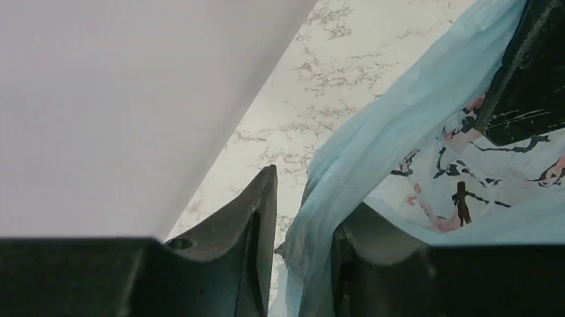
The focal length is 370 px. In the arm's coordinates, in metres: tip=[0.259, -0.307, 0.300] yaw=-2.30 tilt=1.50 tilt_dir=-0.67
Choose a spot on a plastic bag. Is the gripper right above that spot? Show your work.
Plastic bag: at (374, 142)
Going straight down, the gripper lands at: (504, 282)
Gap right in the image ≈ 0.045 m, ignoring height (the point only appears left of the landing spot because of the viewpoint)
Gap up in the image ≈ -0.012 m, ignoring height (the point only appears above the landing spot because of the viewpoint)
Image right, in the arm's axes = (cos(yaw), sin(yaw)) = (cos(-2.30), sin(-2.30)) = (-0.666, -0.746)
Image up, in the arm's axes = (-sin(yaw), cos(yaw)) = (0.746, -0.666)
Move = gap right * image right + gap up * image up = 0.045 * (-0.666, -0.746) + (-0.012) * (0.746, -0.666) = (-0.039, -0.026) m
New position = tip + move = (0.259, -0.307) + (-0.039, -0.026) = (0.220, -0.333) m
Length of the move = sqrt((-0.039)^2 + (-0.026)^2) = 0.047 m
Lined up (within 0.02 m)? 0.047 >= 0.02, so no
